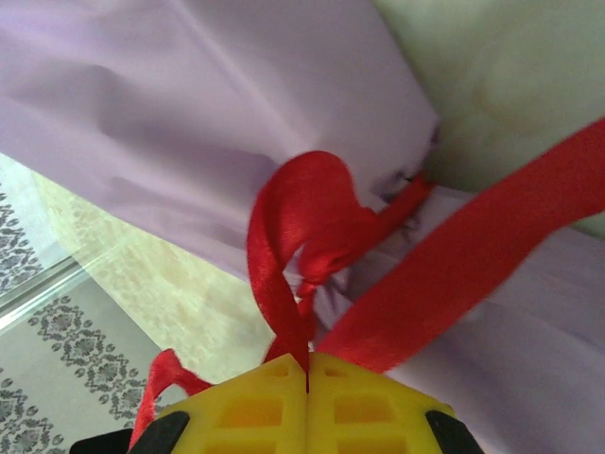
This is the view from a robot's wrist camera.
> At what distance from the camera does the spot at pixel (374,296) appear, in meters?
0.091 m
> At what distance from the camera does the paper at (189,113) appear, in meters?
0.095 m
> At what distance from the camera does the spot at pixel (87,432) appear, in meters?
0.577 m
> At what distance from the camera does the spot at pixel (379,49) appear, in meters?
0.095 m
